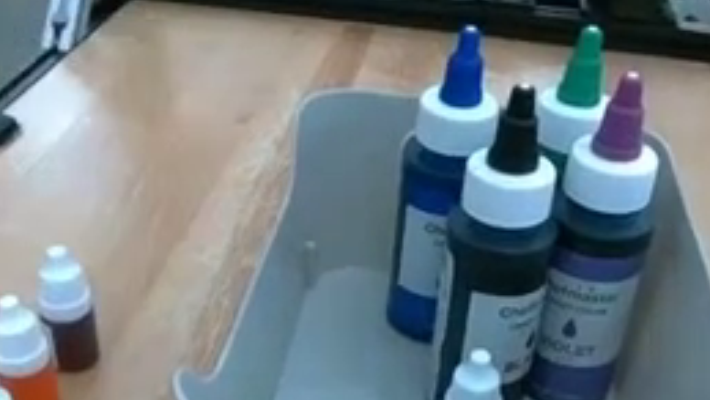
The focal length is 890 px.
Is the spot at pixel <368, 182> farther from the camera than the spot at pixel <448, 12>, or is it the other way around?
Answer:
the spot at pixel <448, 12>
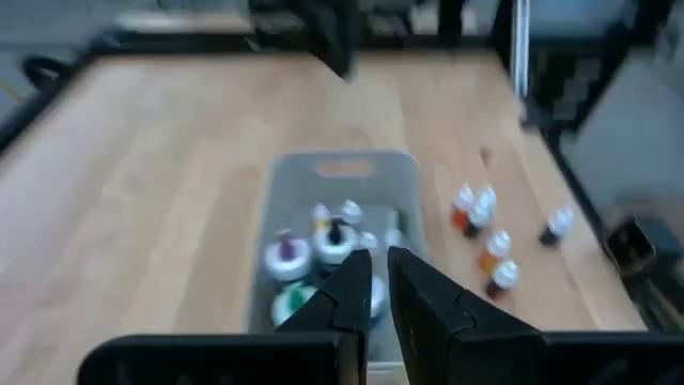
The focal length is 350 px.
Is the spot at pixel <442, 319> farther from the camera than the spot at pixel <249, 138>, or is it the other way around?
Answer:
the spot at pixel <249, 138>
